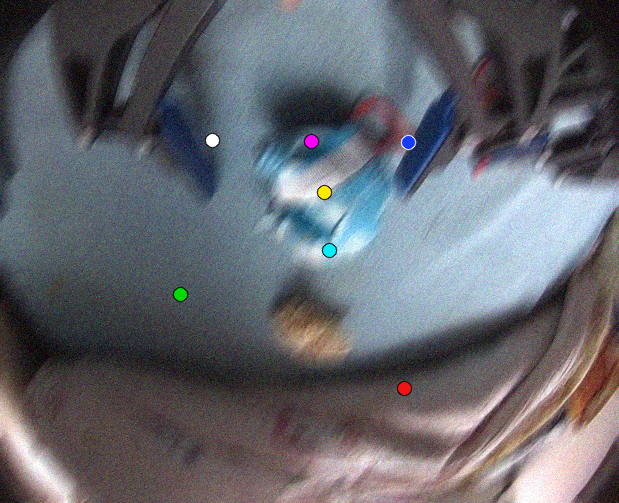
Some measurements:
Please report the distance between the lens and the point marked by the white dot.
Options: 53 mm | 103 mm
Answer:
103 mm
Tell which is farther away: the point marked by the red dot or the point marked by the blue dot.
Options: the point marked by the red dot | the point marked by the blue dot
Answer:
the point marked by the red dot
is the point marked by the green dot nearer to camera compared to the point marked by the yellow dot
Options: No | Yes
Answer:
No
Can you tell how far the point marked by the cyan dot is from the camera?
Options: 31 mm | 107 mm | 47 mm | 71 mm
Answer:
107 mm
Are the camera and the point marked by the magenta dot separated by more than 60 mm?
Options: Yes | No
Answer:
Yes
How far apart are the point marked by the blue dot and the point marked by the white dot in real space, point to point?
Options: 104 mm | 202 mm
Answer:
104 mm
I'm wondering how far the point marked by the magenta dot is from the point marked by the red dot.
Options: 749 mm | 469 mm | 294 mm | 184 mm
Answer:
294 mm
